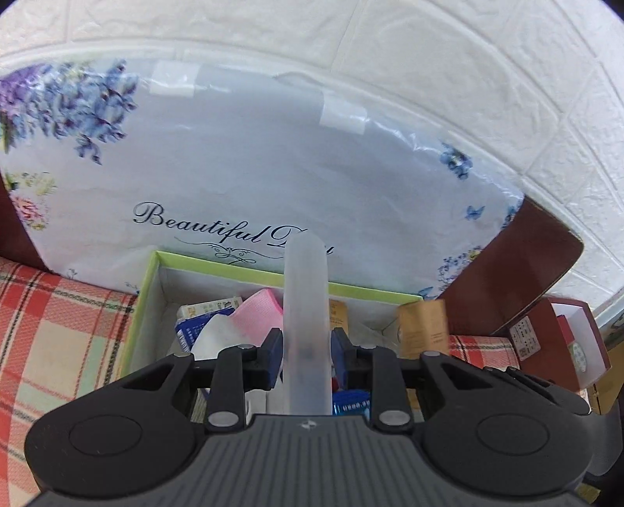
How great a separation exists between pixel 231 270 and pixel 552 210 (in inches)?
13.20

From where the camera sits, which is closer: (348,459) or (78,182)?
(348,459)

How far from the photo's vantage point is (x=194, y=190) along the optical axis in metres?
0.189

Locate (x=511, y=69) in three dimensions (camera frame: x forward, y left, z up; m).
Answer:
(0.130, -0.143, 0.137)

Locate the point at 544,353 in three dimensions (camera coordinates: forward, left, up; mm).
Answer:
(341, -389, -145)

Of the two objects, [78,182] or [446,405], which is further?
[78,182]

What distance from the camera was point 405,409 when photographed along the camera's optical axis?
0.205ft

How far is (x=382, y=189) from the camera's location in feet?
0.643

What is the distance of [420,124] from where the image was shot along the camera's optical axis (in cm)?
17.0

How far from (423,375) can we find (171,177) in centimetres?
18.9

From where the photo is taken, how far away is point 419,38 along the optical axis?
0.415ft

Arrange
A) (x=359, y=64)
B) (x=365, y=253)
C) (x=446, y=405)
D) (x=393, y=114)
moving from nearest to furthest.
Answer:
(x=446, y=405), (x=359, y=64), (x=393, y=114), (x=365, y=253)

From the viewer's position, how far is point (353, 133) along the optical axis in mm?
163

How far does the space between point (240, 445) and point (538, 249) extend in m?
0.350

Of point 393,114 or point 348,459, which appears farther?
point 393,114

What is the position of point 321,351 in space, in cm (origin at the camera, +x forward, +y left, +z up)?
(13.3, -0.7, -4.1)

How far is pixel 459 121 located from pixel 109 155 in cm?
24.8

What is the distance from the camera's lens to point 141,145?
0.156 metres

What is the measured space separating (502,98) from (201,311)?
0.984 ft

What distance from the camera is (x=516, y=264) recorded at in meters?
0.274

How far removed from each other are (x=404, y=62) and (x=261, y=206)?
0.461 feet

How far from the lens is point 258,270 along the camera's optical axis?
25.4 cm

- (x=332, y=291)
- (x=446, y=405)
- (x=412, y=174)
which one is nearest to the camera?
(x=446, y=405)
